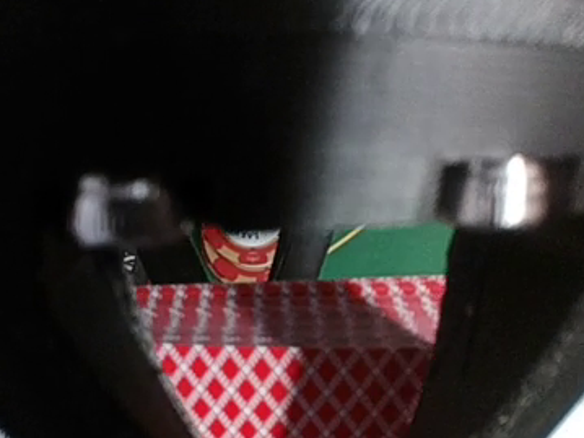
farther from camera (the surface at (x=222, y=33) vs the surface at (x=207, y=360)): The surface at (x=207, y=360).
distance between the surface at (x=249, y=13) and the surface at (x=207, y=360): 4.7 cm.
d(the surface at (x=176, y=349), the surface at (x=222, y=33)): 4.6 cm.
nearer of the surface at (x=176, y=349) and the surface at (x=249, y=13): The surface at (x=249, y=13).
